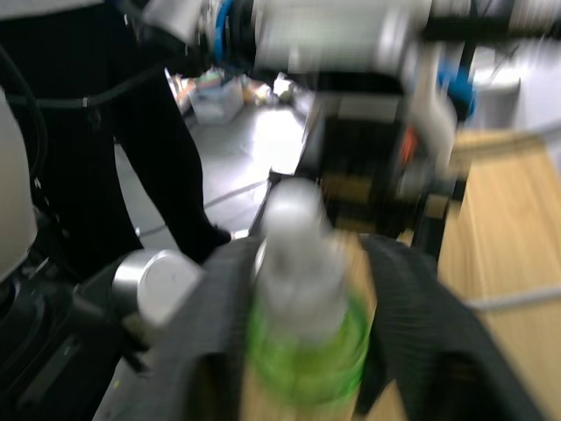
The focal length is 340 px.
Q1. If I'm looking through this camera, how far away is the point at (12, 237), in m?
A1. 0.248 meters

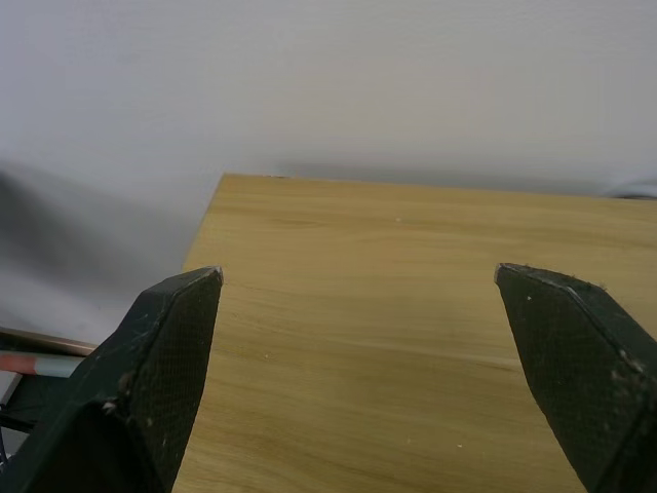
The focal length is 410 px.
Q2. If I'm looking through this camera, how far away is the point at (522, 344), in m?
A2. 0.092 meters

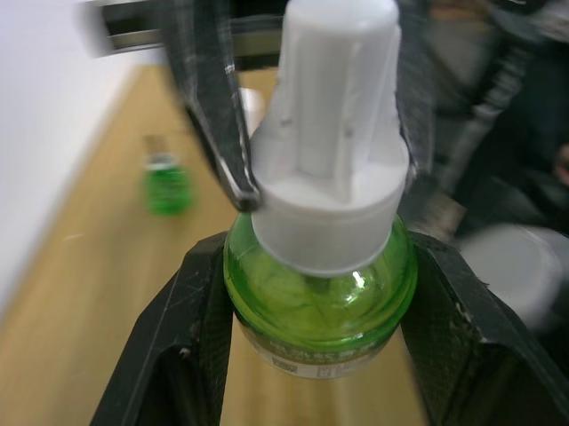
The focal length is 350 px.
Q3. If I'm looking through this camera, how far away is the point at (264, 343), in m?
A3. 0.069 meters

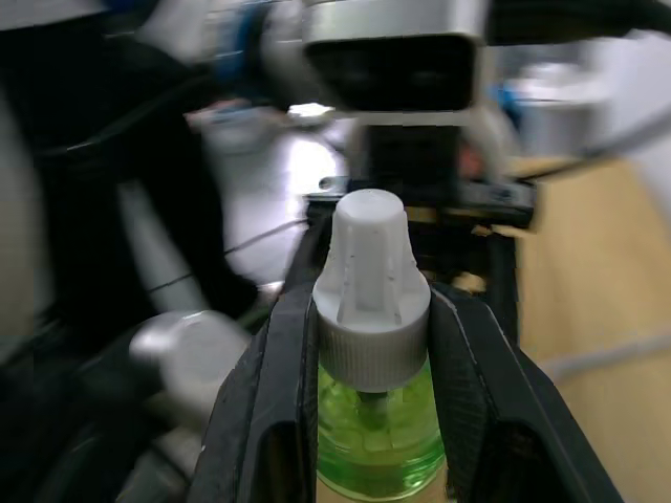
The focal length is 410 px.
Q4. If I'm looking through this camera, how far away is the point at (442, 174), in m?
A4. 0.147 meters

